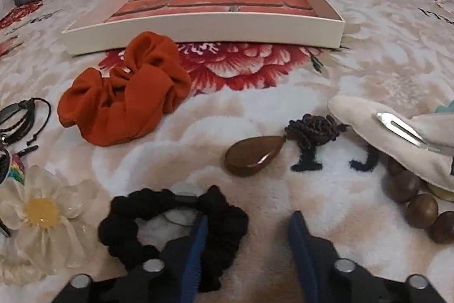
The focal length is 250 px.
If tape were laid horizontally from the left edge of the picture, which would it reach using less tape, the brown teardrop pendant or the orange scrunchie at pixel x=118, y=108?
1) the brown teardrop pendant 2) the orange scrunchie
2
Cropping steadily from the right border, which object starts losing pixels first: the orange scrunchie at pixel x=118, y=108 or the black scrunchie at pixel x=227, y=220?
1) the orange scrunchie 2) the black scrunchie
2
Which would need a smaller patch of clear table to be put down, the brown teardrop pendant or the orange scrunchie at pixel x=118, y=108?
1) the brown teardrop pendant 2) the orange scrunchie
1
